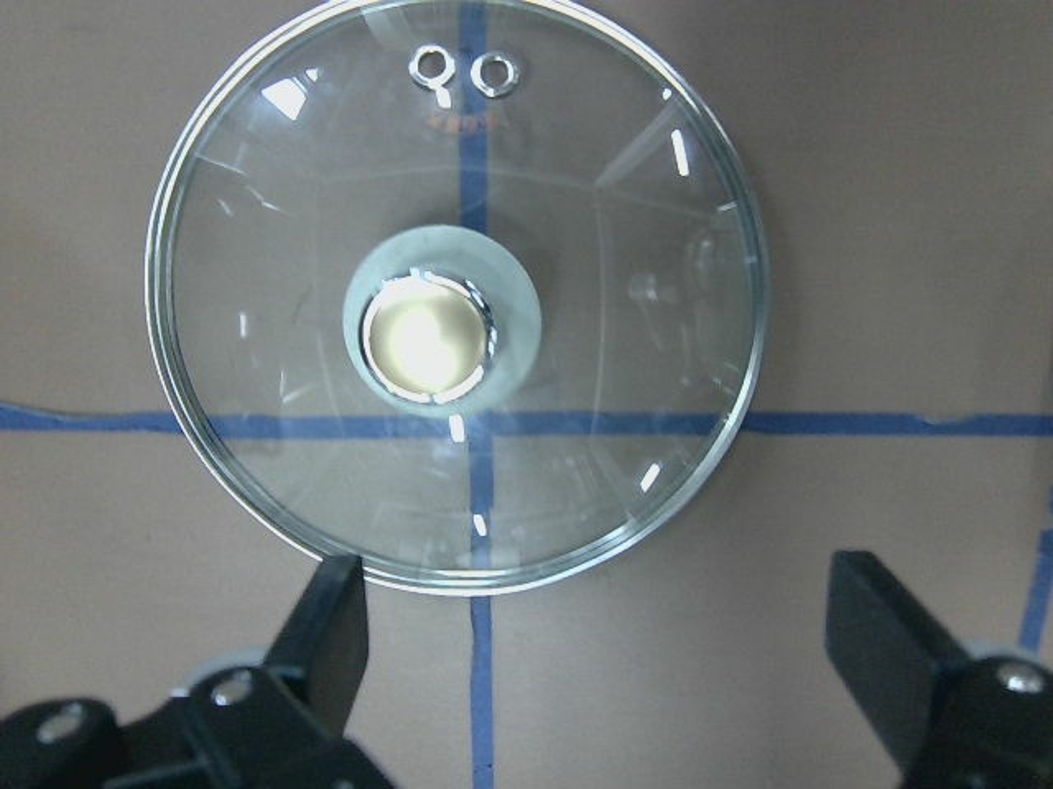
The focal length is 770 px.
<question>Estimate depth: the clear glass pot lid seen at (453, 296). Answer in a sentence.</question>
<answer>The depth of the clear glass pot lid seen at (453, 296) is 9.3 inches.</answer>
